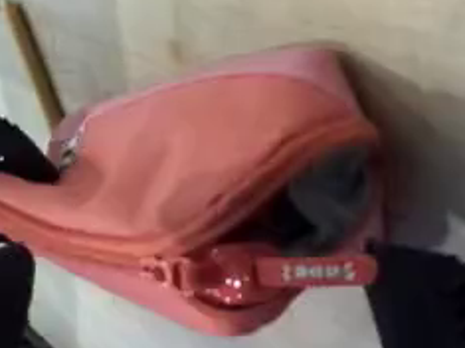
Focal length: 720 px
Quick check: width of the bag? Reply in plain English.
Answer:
About 0.127 m.
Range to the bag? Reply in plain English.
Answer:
Close to 0.213 m.
